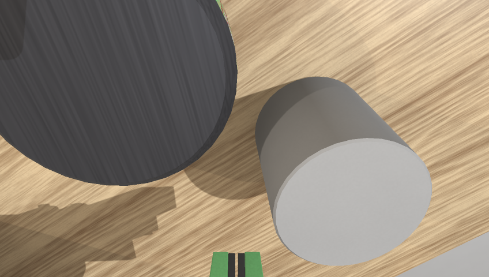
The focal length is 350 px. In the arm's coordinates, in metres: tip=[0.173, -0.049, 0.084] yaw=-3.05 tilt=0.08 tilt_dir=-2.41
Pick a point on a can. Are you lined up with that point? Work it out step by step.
Can: at (115, 85)
Spot straight below the gripper: (229, 174)
Gap right in the image: about -0.037 m
Gap up in the image: about 0.059 m
Image right, in the arm's axes = (cos(yaw), sin(yaw)) = (cos(-3.05), sin(-3.05)) = (-0.996, -0.091)
Image up, in the arm's axes = (-sin(yaw), cos(yaw)) = (0.091, -0.996)
Move = gap right * image right + gap up * image up = -0.037 * (-0.996, -0.091) + 0.059 * (0.091, -0.996) = (0.042, -0.055) m
New position = tip + move = (0.173, -0.049) + (0.042, -0.055) = (0.215, -0.104) m
Distance to move = sqrt(0.042^2 + (-0.055)^2) = 0.069 m
Lined up (within 0.02 m)? 0.069 >= 0.02, so no
